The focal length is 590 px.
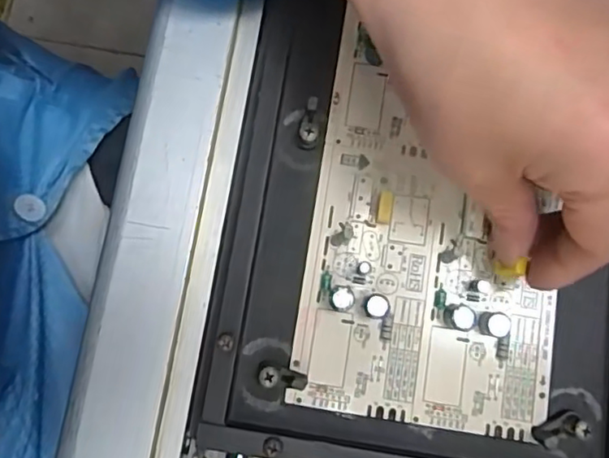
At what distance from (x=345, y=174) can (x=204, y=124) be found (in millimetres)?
65

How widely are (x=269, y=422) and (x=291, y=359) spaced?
2.6 centimetres

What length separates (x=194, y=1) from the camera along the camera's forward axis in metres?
0.255

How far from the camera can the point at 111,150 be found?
446 mm

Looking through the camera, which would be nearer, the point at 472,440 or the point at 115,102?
the point at 472,440

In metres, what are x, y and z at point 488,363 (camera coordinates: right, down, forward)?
(0.075, 0.054, 0.239)

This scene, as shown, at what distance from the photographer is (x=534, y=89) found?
151mm

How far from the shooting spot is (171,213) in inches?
9.57

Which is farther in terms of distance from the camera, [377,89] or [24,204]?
[24,204]

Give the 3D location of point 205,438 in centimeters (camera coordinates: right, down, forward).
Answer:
(-3.8, 7.9, 23.1)

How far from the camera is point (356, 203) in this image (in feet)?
0.819

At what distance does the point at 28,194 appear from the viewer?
40.8 cm

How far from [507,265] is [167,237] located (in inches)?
5.30

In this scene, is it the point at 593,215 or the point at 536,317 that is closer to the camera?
the point at 593,215

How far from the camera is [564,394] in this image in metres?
0.237

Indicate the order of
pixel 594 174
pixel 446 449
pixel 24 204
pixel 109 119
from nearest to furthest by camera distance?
1. pixel 594 174
2. pixel 446 449
3. pixel 24 204
4. pixel 109 119

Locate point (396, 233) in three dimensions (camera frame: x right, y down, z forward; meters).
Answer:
(0.039, 0.001, 0.247)

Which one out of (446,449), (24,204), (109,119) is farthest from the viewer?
(109,119)

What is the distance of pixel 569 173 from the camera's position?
0.156 meters

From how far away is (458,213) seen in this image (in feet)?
0.805

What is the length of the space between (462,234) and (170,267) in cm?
12.2

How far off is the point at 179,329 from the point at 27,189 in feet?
0.762

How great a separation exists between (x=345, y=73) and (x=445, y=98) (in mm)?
102
